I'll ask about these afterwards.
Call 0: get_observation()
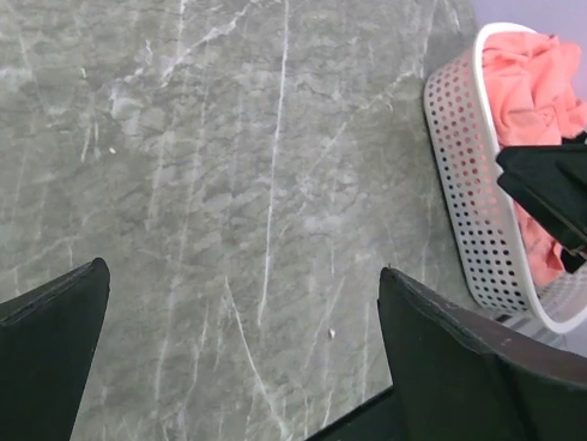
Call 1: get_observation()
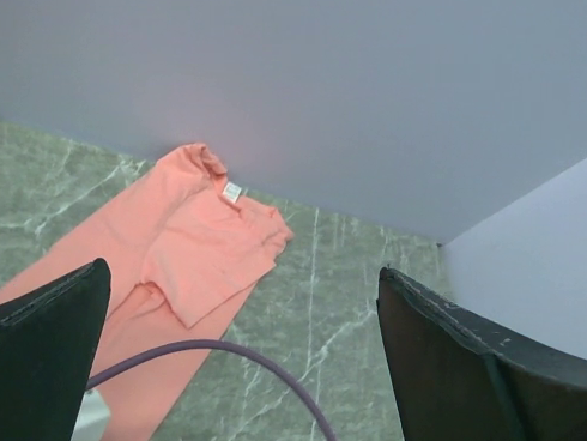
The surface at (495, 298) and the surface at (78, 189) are 784 mm apart.
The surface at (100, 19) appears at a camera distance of 502 mm.
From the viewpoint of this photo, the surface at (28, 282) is 504 mm away.
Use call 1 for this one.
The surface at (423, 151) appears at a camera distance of 780 mm.
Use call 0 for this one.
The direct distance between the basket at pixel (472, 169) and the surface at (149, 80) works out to 353 mm.
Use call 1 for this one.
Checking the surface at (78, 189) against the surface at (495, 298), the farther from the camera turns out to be the surface at (495, 298).
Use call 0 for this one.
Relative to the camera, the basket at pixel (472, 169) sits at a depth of 520 mm.
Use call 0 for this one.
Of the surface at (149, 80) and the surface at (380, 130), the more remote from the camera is the surface at (380, 130).
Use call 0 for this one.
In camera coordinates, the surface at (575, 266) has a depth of 644 mm.
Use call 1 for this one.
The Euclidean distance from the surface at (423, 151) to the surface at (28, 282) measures 606 mm.
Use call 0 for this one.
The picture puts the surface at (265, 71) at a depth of 418 mm.
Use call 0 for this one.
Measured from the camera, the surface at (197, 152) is 360 mm away.
